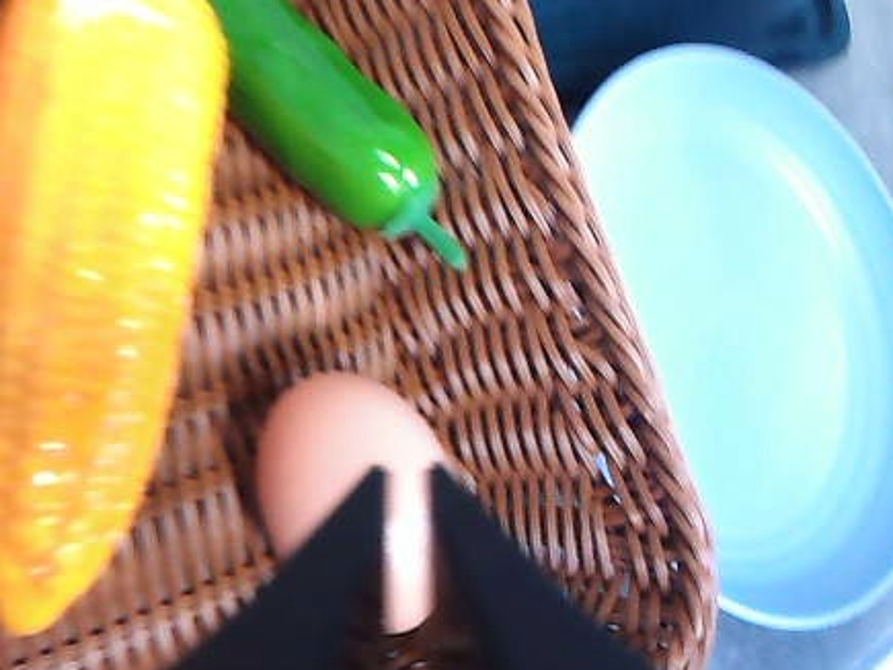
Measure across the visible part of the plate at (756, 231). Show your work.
True span ≈ 21.1 cm
Opposite edges: (696, 47), (873, 601)
Span in the image = sqrt((873 - 696)^2 + (601 - 47)^2) = 582 px
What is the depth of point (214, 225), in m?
0.241
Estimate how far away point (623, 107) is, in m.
0.341
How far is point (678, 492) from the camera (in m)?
0.231
